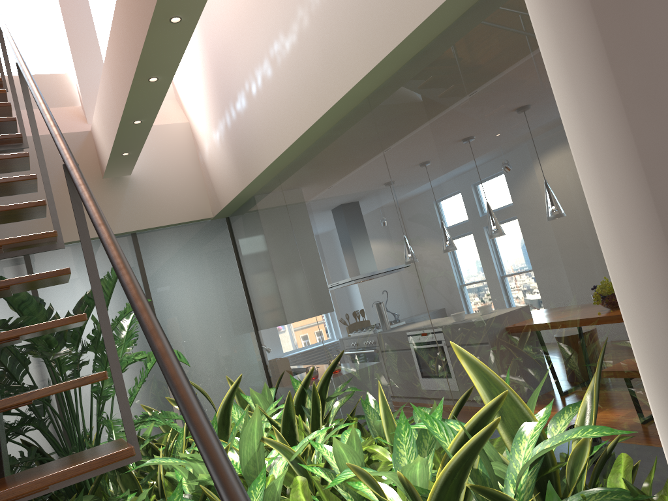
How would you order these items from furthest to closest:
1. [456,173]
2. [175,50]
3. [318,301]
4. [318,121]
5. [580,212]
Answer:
[318,301] → [318,121] → [175,50] → [456,173] → [580,212]

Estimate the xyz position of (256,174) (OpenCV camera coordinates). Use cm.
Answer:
(-50, -49, 375)

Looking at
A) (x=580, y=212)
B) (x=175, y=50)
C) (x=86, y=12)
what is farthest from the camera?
(x=86, y=12)

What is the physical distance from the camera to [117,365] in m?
1.33

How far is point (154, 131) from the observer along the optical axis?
4.63 metres

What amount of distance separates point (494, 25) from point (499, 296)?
100cm

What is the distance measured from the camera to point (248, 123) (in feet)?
12.2

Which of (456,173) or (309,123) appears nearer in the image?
(456,173)

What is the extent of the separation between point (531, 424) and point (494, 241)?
818 millimetres

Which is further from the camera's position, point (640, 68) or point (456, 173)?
point (456, 173)

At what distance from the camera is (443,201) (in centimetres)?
244

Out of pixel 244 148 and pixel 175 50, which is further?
pixel 244 148

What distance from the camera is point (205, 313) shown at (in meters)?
4.62

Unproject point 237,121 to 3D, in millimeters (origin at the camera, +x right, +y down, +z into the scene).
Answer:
(-641, -858, 3852)

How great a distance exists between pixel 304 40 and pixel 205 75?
5.14ft

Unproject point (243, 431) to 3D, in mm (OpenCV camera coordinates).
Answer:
(-346, 694, 2216)

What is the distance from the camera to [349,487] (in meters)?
2.05

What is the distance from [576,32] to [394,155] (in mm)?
1991

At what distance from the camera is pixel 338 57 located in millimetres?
2646

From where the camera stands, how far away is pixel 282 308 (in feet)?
13.8

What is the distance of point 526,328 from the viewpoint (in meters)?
2.17

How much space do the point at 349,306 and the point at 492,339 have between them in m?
1.12

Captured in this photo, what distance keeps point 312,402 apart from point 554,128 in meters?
1.67
